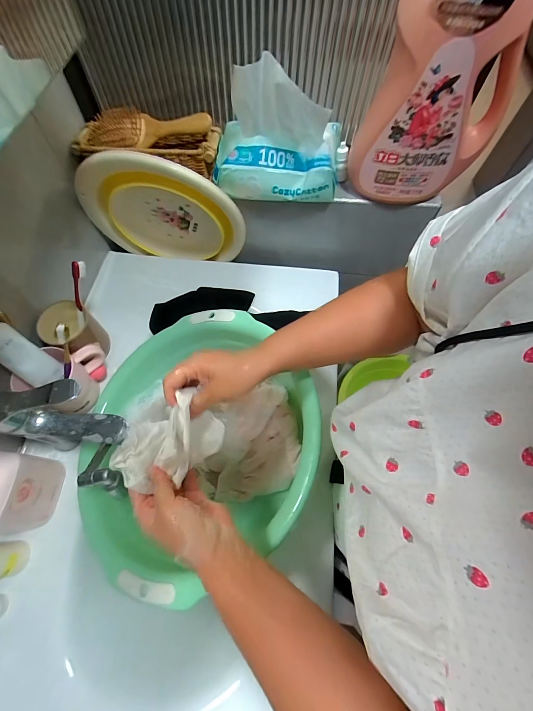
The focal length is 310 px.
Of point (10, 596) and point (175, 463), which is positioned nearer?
point (175, 463)

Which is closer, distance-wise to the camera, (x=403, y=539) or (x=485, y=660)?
(x=485, y=660)

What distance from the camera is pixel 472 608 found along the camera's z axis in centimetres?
16.5

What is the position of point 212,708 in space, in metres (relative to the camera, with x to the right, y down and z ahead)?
(-0.070, 0.444, 0.383)

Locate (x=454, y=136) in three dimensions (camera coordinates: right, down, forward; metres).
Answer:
(0.250, -0.296, 0.436)

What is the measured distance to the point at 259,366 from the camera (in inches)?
12.59

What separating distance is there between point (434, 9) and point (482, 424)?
0.446 metres

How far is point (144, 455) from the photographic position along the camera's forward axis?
31.4 centimetres

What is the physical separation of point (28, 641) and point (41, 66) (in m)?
0.792

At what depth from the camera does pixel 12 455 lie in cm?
37.0

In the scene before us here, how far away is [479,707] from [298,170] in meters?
0.574

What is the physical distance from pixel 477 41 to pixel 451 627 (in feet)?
1.749

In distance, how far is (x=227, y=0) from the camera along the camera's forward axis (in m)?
0.421

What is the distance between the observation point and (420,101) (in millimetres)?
399

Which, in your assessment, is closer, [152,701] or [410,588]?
[410,588]

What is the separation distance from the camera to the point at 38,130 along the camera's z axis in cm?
44.0

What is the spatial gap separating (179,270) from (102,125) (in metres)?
0.259

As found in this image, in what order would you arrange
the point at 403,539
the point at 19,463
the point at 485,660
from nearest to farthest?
the point at 485,660 < the point at 403,539 < the point at 19,463

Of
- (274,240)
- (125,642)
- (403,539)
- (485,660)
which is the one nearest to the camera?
(485,660)

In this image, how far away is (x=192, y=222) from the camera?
0.577m

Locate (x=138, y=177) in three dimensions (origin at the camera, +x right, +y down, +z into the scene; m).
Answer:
(-0.196, -0.270, 0.455)

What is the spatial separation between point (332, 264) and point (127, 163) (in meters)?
0.430

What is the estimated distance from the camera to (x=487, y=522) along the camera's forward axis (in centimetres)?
17.8
